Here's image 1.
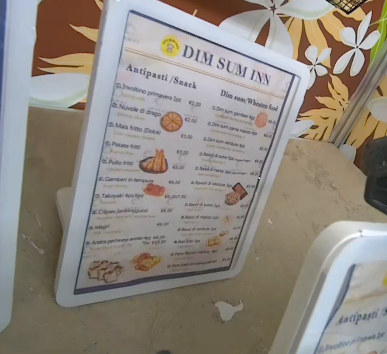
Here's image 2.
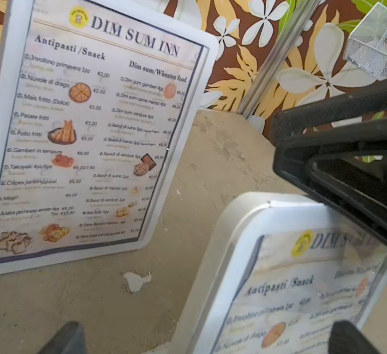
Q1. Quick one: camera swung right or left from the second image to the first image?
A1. left

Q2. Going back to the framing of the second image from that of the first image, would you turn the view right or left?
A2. right

